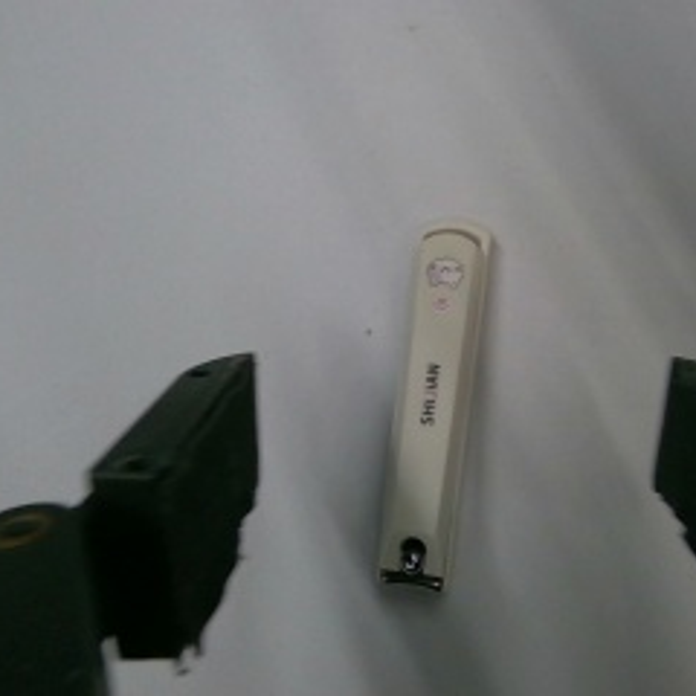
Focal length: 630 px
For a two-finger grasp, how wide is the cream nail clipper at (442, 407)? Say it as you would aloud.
twelve millimetres
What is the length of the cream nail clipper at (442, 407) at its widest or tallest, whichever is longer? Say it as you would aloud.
sixty-eight millimetres
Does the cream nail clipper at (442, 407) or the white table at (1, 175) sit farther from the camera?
the white table
